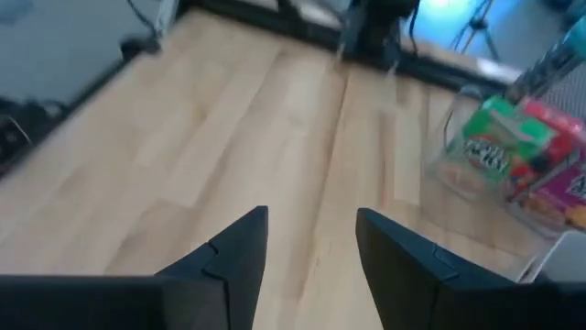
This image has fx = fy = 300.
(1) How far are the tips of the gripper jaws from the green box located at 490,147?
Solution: 32.9 centimeters
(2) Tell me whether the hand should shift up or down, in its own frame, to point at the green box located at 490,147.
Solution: down
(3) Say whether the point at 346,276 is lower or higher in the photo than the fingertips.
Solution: lower
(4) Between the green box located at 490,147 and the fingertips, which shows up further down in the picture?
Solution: the fingertips
